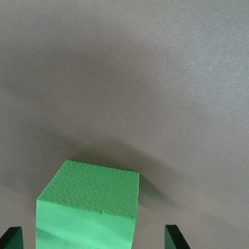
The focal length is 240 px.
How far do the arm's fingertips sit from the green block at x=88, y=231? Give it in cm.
2.5

